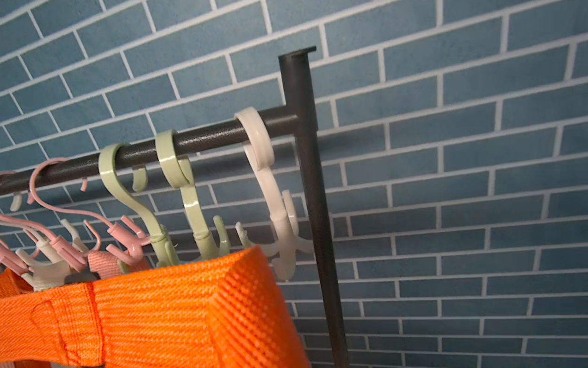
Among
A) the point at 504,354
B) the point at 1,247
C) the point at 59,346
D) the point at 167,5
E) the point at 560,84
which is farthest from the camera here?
the point at 504,354

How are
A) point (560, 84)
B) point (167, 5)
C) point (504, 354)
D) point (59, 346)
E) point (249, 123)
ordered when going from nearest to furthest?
point (59, 346) → point (249, 123) → point (560, 84) → point (167, 5) → point (504, 354)

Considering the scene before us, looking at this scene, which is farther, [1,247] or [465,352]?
[465,352]

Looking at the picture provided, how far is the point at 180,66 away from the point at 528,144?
45.9 cm

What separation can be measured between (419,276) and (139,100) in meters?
0.514

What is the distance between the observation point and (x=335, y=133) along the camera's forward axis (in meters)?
0.454

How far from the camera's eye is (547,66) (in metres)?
0.375

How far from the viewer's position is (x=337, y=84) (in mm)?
432

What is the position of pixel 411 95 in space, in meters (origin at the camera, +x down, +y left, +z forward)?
(-0.101, -0.144, 0.417)

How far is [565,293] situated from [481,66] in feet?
1.109

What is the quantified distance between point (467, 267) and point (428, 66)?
0.934 feet

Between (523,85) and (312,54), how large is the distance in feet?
0.794

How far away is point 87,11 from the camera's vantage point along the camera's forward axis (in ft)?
1.434

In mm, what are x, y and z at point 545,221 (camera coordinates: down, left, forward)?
(49, -329, 438)

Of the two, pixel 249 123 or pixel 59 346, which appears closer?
pixel 59 346

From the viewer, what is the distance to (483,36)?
0.378 metres

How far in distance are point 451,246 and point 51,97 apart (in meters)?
0.677

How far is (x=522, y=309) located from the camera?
1.646 ft

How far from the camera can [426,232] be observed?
0.483 meters

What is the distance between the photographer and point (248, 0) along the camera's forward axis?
0.411 meters

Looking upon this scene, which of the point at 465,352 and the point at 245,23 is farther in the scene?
the point at 465,352

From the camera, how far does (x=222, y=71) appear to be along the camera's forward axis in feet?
1.449

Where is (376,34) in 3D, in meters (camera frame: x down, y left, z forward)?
(-0.164, -0.095, 0.400)
